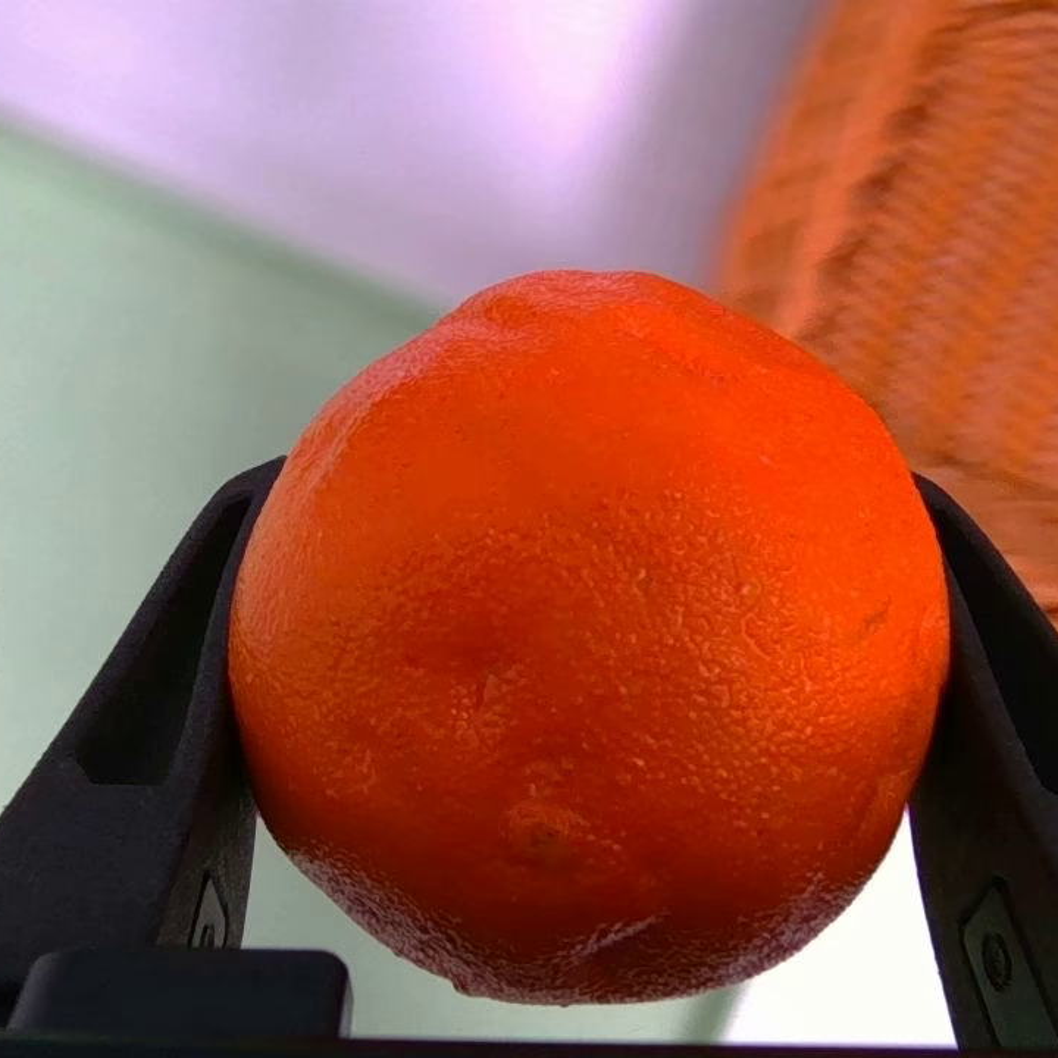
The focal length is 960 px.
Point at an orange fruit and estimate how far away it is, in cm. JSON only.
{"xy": [595, 626], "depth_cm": 7.1}
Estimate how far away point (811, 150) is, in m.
0.252
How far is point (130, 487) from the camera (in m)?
0.255
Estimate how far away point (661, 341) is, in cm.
8.2
